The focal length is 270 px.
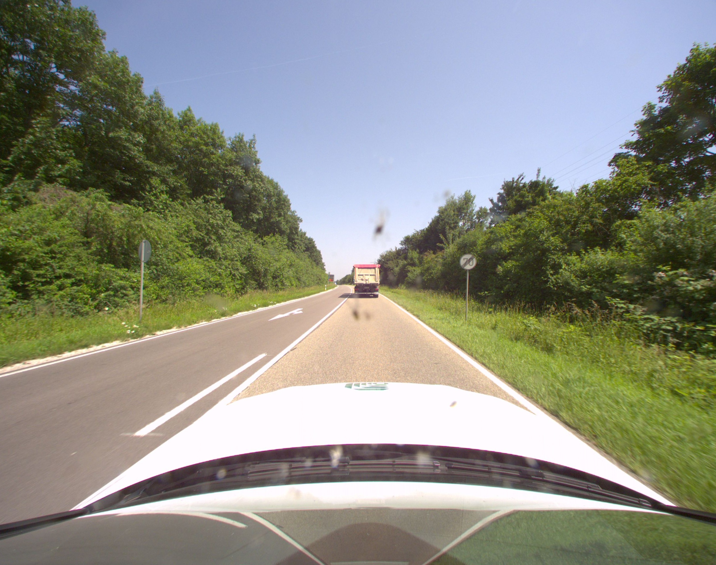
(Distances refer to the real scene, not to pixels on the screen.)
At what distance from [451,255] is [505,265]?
11314 mm

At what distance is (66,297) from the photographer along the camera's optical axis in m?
10.00

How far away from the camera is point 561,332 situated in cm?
650

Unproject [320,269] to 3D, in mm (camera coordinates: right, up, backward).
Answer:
(-11699, 2933, -72914)

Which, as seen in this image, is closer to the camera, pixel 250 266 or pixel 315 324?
pixel 315 324

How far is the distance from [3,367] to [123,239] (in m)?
12.1

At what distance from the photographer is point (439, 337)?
7412 mm

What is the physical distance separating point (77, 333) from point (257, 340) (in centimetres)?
458

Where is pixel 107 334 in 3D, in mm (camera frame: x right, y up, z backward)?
(-6954, -1453, -7304)

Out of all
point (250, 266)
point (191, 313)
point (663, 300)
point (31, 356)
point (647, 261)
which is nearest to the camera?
point (31, 356)

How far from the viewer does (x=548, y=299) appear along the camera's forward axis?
10523mm

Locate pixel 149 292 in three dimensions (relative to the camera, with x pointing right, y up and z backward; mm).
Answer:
(-10199, -561, -12800)

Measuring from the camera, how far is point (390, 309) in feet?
49.8

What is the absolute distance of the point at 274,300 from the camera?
2062 cm

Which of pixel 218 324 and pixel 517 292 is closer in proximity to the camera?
pixel 218 324

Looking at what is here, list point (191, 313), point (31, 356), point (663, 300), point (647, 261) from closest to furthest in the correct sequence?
1. point (31, 356)
2. point (663, 300)
3. point (647, 261)
4. point (191, 313)

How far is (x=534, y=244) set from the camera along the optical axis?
10.8m

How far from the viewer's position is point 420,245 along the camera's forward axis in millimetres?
52609

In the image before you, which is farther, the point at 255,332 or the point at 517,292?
the point at 517,292

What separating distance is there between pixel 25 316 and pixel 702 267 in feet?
61.8

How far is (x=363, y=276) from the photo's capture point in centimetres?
2598

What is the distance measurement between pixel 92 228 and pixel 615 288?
2260 cm

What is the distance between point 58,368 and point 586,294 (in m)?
13.5
